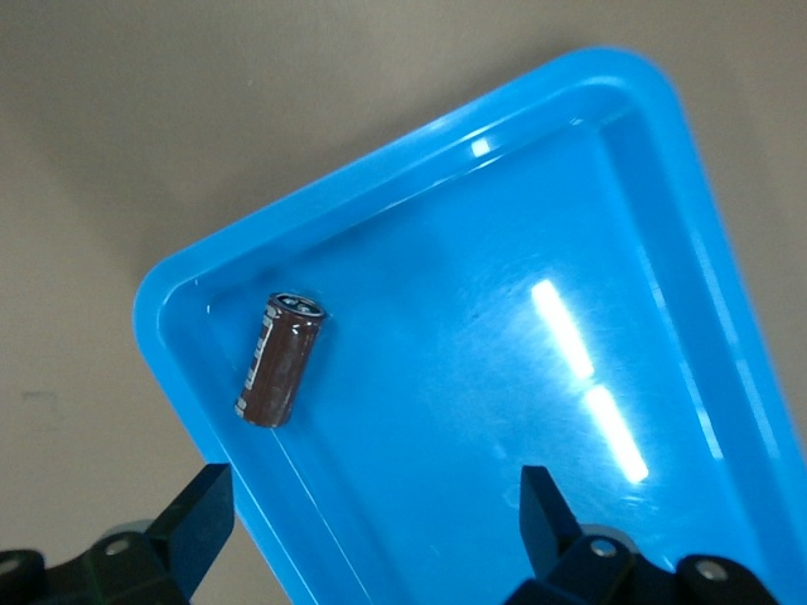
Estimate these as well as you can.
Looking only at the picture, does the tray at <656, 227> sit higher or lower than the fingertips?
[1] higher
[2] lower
1
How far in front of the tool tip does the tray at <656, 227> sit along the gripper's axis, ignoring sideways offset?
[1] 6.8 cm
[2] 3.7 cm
1
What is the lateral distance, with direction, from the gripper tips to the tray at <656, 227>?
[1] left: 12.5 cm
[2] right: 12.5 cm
2
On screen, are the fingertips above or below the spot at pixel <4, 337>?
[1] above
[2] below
2
